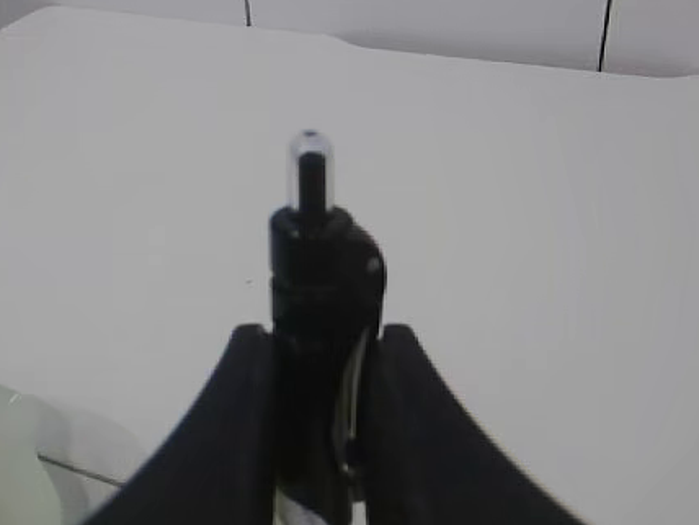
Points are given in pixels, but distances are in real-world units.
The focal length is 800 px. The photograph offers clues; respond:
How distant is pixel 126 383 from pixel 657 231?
37.5 centimetres

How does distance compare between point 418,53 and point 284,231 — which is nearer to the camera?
point 284,231

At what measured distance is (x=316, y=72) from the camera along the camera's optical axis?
0.820 metres

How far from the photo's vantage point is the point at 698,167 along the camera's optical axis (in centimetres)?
64.1

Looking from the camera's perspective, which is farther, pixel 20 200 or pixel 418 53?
pixel 418 53

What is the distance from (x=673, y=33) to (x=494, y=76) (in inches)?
6.65

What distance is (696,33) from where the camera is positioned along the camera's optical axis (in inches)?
29.43

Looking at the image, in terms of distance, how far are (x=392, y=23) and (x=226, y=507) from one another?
832mm

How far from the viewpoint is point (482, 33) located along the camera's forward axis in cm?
82.5

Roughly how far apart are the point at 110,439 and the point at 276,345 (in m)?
0.374

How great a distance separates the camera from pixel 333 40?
2.915 feet

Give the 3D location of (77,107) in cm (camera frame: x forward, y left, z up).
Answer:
(78.6, 27.2, 15.5)

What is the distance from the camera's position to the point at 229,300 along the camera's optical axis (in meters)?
0.540

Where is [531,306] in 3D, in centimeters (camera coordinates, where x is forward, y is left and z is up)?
(52.4, -11.6, -2.8)

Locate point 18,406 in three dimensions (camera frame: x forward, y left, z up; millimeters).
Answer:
(406, 165, -71)

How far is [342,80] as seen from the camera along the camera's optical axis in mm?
802

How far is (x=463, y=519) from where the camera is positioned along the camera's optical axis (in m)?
0.074

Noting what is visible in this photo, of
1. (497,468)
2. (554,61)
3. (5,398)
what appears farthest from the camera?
(554,61)

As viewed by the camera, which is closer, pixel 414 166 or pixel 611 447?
pixel 611 447

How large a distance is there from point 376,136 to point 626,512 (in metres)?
0.395

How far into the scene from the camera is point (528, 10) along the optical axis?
2.594ft

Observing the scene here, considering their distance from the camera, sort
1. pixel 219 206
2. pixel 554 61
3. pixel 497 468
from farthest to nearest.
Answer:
pixel 554 61
pixel 219 206
pixel 497 468

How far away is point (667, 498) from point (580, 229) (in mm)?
222
